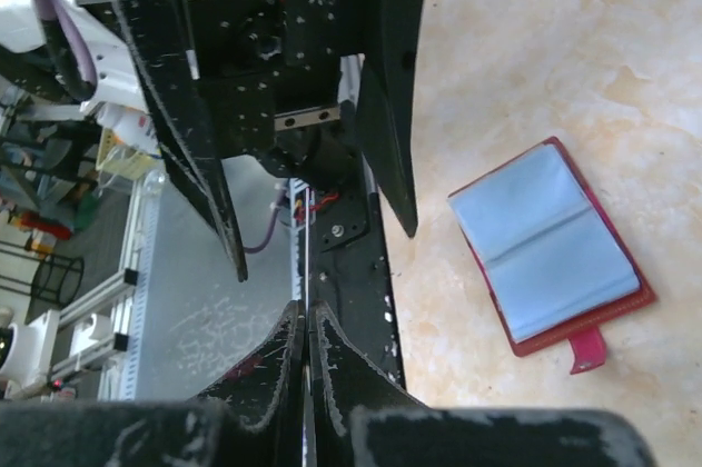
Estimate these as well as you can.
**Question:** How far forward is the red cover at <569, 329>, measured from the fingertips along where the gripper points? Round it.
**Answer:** Around 9 cm

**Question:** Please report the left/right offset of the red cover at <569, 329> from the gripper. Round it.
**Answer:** Right: 18 cm

